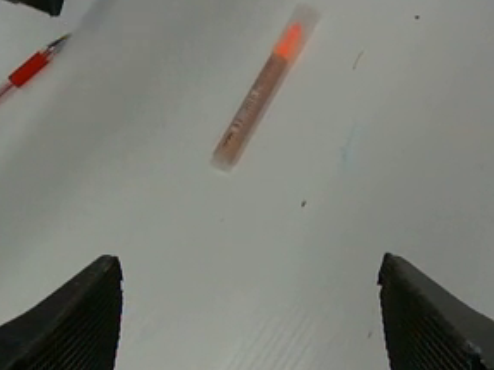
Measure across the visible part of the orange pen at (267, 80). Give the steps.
True size ≈ 12.1 cm
Opposite edges: (219, 167), (310, 7)
Size in the image = √((310 − 219)² + (167 − 7)²) = 184 px
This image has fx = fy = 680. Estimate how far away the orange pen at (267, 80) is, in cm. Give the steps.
Distance = focal length × true size ÷ size in the image = 680 × 12.1 ÷ 184 = 44.7 cm
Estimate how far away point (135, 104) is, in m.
0.444
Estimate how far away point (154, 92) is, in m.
0.444
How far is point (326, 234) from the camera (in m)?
0.371
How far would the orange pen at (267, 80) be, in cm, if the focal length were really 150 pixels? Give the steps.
Distance = focal length × true size ÷ size in the image = 150 × 12.1 ÷ 184 = 9.9 cm
